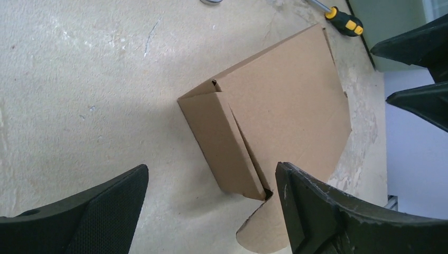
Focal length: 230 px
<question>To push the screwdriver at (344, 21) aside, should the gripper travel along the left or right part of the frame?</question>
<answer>right</answer>
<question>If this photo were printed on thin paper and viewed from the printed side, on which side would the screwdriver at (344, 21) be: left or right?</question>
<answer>right</answer>
